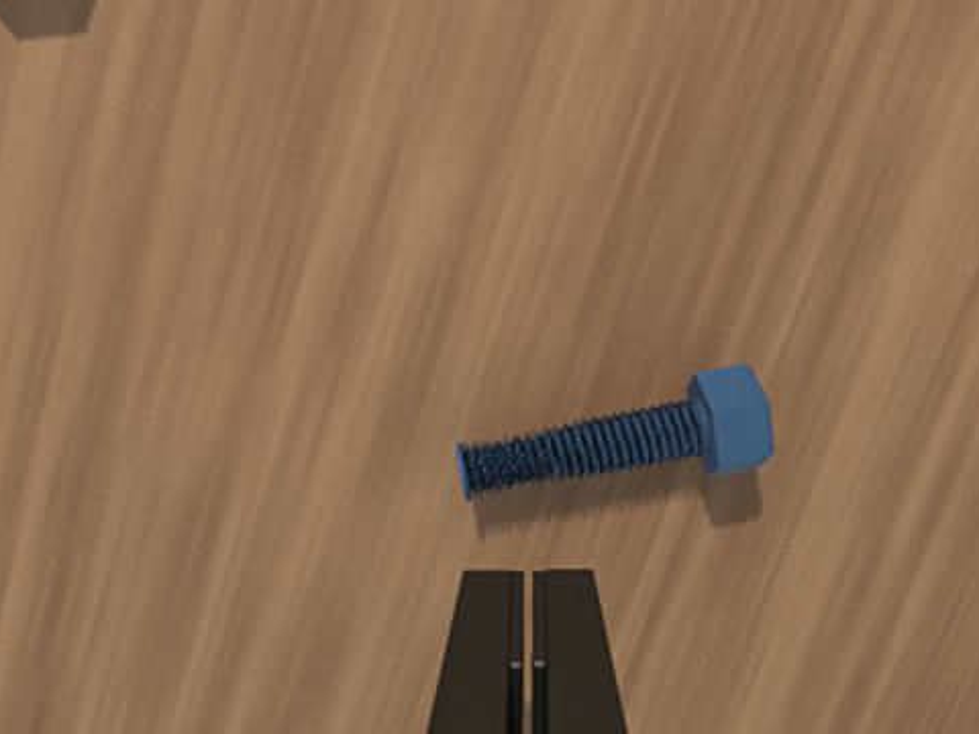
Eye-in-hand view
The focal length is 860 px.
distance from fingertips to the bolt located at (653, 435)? 4.0 centimeters
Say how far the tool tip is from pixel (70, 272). 8.9 centimeters
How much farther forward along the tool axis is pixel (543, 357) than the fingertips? 4.4 centimeters
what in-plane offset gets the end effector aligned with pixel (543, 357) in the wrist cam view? Right 0.3 centimeters, up 2.2 centimeters
